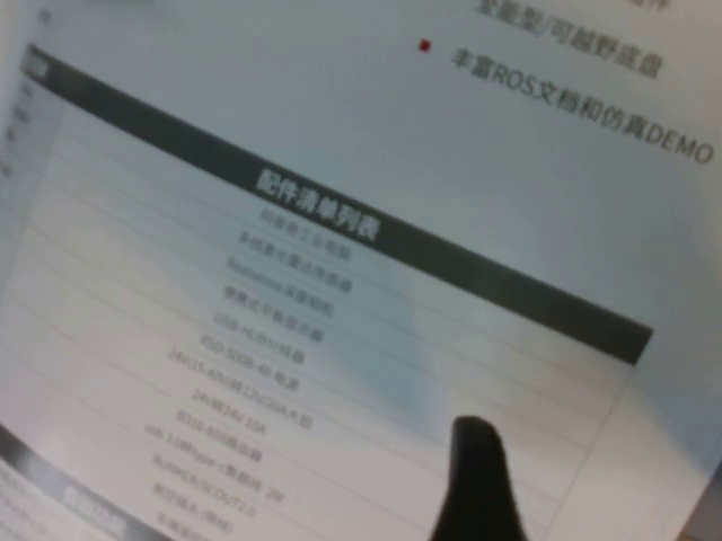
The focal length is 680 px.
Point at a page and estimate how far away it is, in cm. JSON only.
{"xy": [314, 231], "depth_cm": 15.0}
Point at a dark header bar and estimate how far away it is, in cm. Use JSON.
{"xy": [584, 321], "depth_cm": 13.6}
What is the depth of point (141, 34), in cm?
16.0
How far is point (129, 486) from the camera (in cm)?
16.9
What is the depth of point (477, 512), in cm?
8.6
